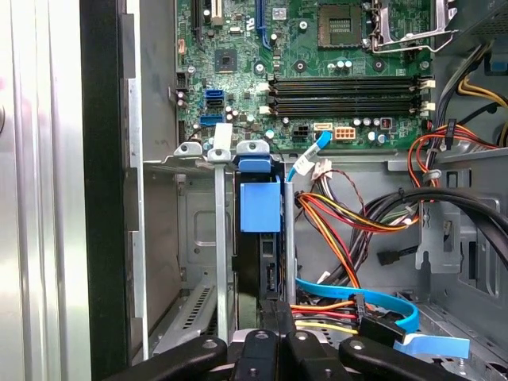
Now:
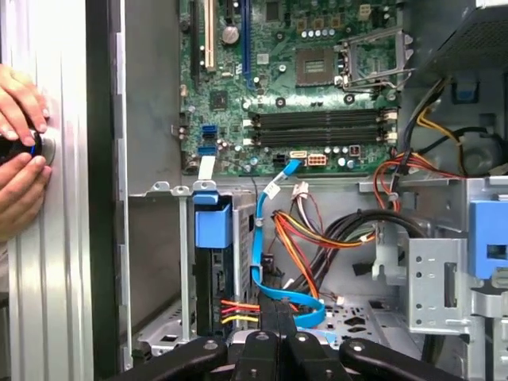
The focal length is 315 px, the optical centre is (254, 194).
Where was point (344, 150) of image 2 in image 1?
[376, 122]
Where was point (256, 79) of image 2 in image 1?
[274, 36]
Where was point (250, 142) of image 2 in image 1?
[268, 110]
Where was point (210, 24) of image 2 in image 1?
out of view
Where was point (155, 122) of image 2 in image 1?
[154, 79]
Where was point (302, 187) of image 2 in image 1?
[326, 165]
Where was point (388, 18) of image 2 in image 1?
out of view
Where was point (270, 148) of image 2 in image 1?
[289, 119]
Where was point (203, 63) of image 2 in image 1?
[209, 12]
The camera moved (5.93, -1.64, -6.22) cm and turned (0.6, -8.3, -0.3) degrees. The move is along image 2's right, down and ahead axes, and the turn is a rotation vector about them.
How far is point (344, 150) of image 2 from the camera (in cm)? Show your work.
Same point in image 1: (376, 122)
Lens distortion: small
With the camera's turn undone = (376, 122) rotated by (-0.6, 8.3, 0.3) degrees = (432, 121)
Parallax in x = 432 - 344 = 88 px
Pixels from centre = 432 - 254 = 178 px
Depth = (focal length × move right - pixels from centre × move ahead) / parallax = (315 × 5.93 - 178 × (-6.22)) / 88 = (1867.95 - (-1107.16)) / 88 = 2975.11 / 88 = 33.8 cm
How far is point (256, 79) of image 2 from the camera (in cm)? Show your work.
Same point in image 1: (274, 36)
Lens distortion: small
With the camera's turn undone = (274, 36) rotated by (-0.6, 8.3, 0.3) degrees = (321, 37)
Parallax in x = 321 - 256 = 65 px
Pixels from centre = 321 - 254 = 67 px
Depth = (focal length × move right - pixels from centre × move ahead) / parallax = (315 × 5.93 - 67 × (-6.22)) / 65 = (1867.95 - (-416.74)) / 65 = 2284.69 / 65 = 35.1 cm
